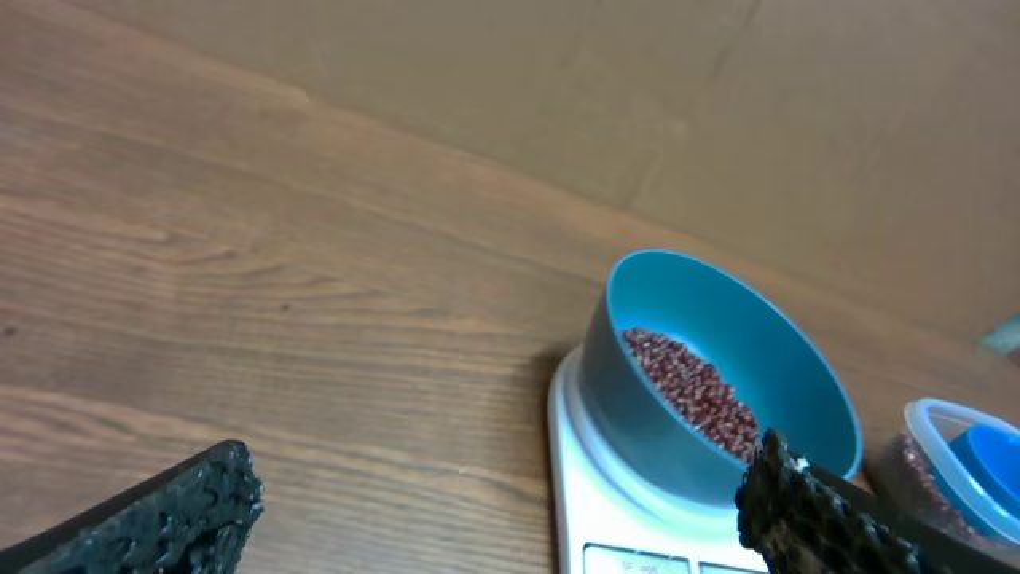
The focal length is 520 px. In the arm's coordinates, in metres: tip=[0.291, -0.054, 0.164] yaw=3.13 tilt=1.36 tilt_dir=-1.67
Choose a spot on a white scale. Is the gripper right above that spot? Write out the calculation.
White scale: pixel (631, 528)
Where the gripper would land: below the picture
Gap right in the picture: about 0.141 m
Gap up in the picture: about 0.084 m
Picture right, in the arm's axes = (cos(yaw), sin(yaw)) = (cos(3.13), sin(3.13)) = (-1.000, 0.012)
Picture up, in the arm's axes = (-sin(yaw), cos(yaw)) = (-0.012, -1.000)
Move = gap right * picture right + gap up * picture up = 0.141 * (-1.000, 0.012) + 0.084 * (-0.012, -1.000) = (-0.142, -0.082) m
Goal = tip + move = (0.291, -0.054) + (-0.142, -0.082) = (0.149, -0.136) m
Length of the move = sqrt((-0.142)^2 + (-0.082)^2) = 0.164 m
Lined up (within 0.02 m)? 0.164 >= 0.02, so no
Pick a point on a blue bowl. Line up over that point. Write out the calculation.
Blue bowl: pixel (671, 295)
Where the gripper would land: below the picture
Gap right in the picture: about 0.166 m
Gap up in the picture: about 0.234 m
Picture right, in the arm's axes = (cos(yaw), sin(yaw)) = (cos(3.13), sin(3.13)) = (-1.000, 0.012)
Picture up, in the arm's axes = (-sin(yaw), cos(yaw)) = (-0.012, -1.000)
Move = gap right * picture right + gap up * picture up = 0.166 * (-1.000, 0.012) + 0.234 * (-0.012, -1.000) = (-0.169, -0.232) m
Goal = tip + move = (0.291, -0.054) + (-0.169, -0.232) = (0.122, -0.286) m
Length of the move = sqrt((-0.169)^2 + (-0.232)^2) = 0.287 m
Lined up before moving (within 0.02 m)? 0.287 >= 0.02, so no
